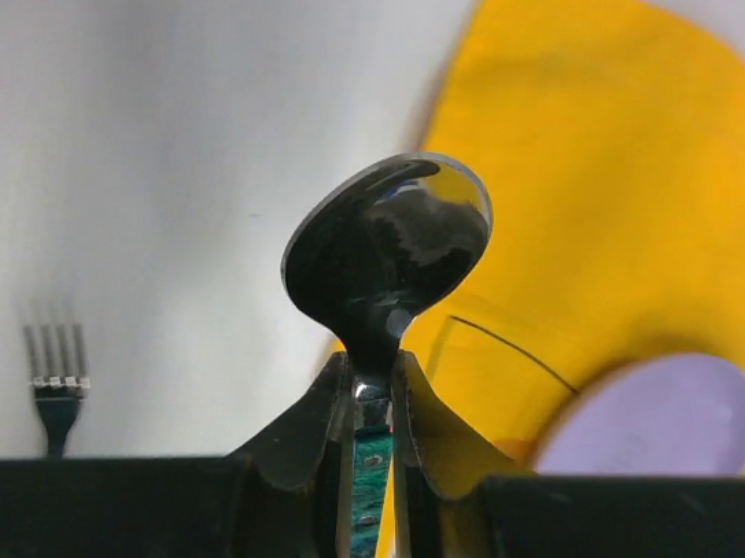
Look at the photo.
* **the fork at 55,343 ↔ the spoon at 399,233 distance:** 0.211 meters
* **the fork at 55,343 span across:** 0.027 meters
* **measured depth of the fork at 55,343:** 0.256 meters
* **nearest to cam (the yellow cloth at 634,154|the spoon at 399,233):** The spoon
